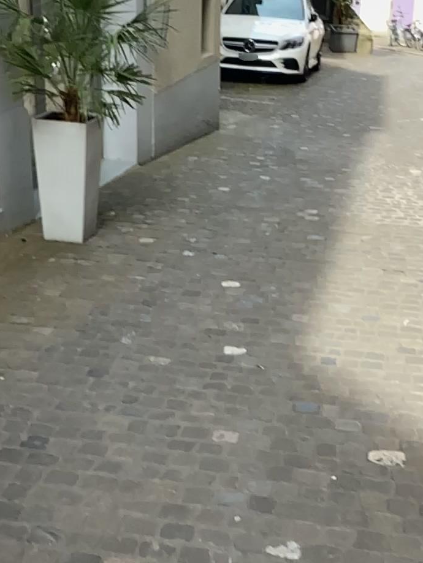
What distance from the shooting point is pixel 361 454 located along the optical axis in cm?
338

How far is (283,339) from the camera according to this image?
14.4ft

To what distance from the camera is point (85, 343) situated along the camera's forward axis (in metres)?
4.22

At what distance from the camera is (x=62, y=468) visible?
3.18 m

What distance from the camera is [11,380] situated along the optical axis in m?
3.82

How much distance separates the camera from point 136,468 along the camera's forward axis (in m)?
3.20

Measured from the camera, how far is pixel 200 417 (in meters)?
3.59

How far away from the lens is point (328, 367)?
4112mm

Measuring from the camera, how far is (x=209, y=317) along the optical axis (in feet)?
15.2
